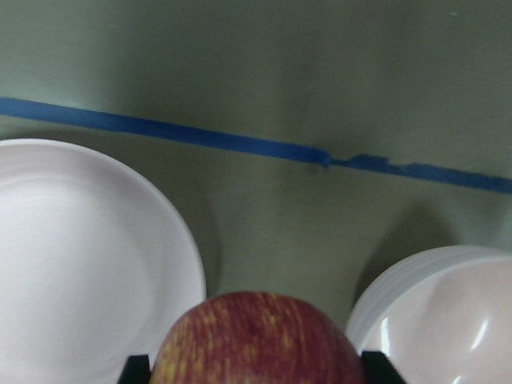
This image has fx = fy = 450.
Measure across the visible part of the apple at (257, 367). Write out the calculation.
True size ≈ 6.1 cm
Endpoints: (153, 367), (362, 367)
Size in pixels = 362 - 153 = 209 px
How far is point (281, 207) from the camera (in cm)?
29.9
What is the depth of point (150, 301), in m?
0.31
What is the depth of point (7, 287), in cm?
29.9
